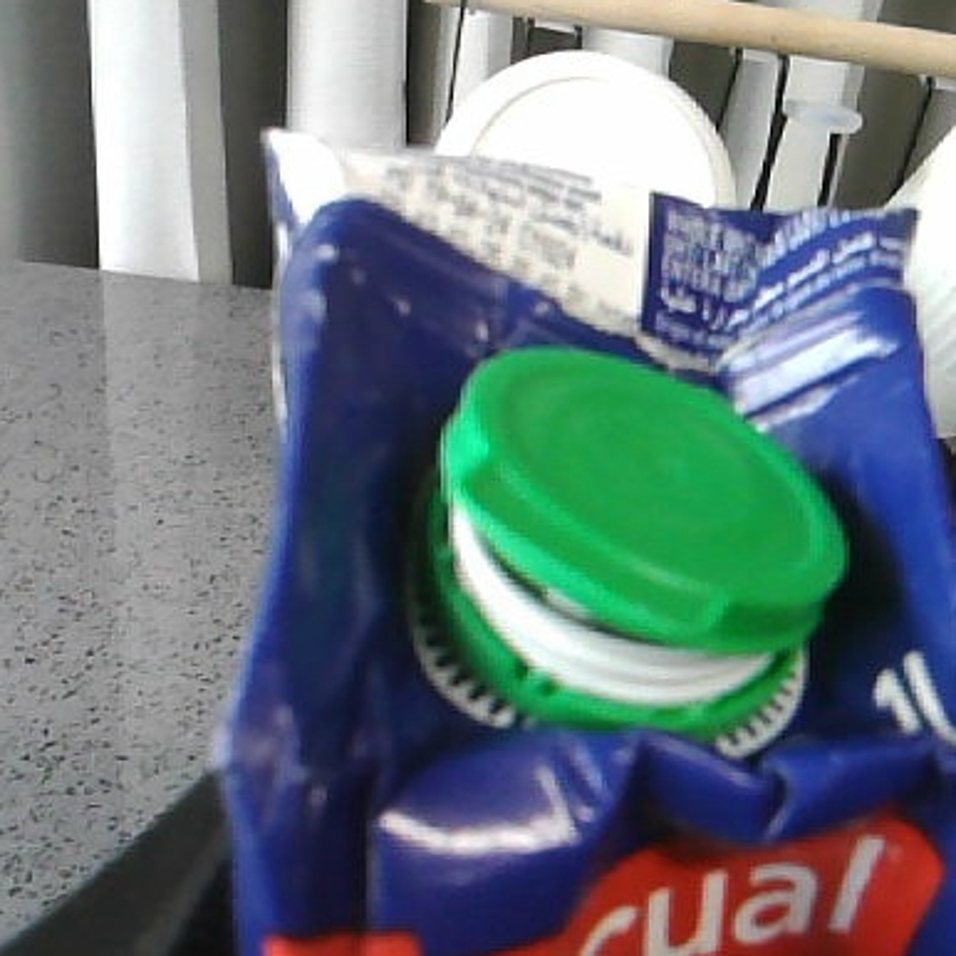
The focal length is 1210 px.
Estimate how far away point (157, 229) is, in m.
0.561
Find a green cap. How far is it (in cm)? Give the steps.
Position in the image: (612, 479)
Edges: (461, 405), (825, 596)
Size in pixels = √((825 − 461)² + (596 − 405)²) = 411 px
Physical size ≈ 2.7 cm
Depth = focal length × physical size ÷ size in pixels = 1210 × 2.7 ÷ 411 = 7.9 cm
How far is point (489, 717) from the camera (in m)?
0.077
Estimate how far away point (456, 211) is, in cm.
10.0
